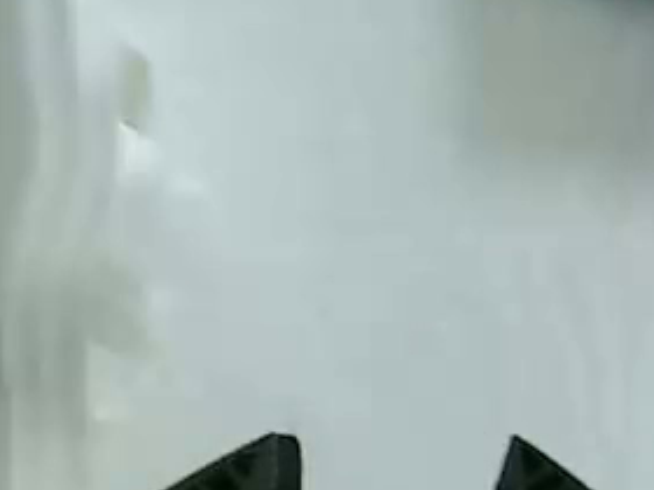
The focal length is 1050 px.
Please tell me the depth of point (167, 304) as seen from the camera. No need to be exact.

0.21 m

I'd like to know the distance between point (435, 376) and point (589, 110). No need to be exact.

0.06 m

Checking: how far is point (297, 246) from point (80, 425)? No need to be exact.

0.06 m

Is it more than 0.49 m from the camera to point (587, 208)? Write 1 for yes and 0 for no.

0

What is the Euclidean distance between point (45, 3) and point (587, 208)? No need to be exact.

0.11 m

